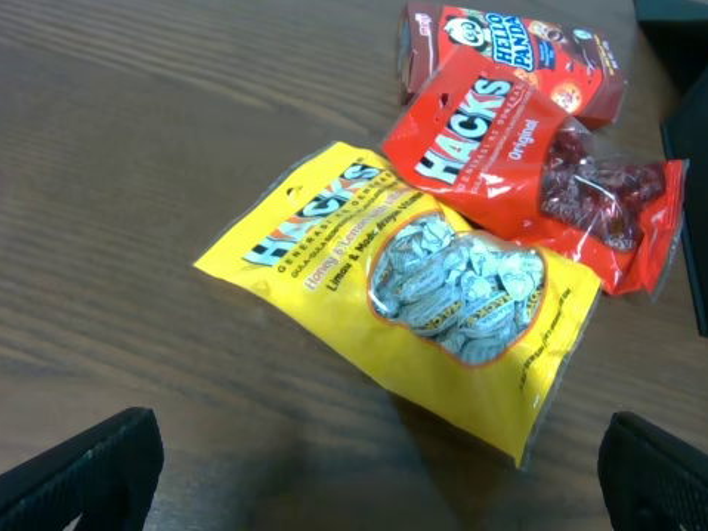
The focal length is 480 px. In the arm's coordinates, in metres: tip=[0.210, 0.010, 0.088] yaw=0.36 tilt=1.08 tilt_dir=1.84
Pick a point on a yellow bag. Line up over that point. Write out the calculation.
Yellow bag: at (451, 309)
Spot straight below the gripper: (329, 512)
Offset right in the picture ≈ 0.040 m
Offset up in the picture ≈ 0.067 m
Picture right, in the arm's axes = (cos(yaw), sin(yaw)) = (cos(0.36), sin(0.36)) = (0.936, 0.352)
Picture up, in the arm's axes = (-sin(yaw), cos(yaw)) = (-0.352, 0.936)
Move = offset right × picture right + offset up × picture up = 0.040 × (0.936, 0.352) + 0.067 × (-0.352, 0.936) = (0.014, 0.077) m
Goal = tip + move = (0.210, 0.010) + (0.014, 0.077) = (0.224, 0.087) m
Distance to move = √(0.014² + 0.077²) = 0.078 m
Lined up to begin with (within 0.02 m)? 0.078 ≥ 0.02, so no
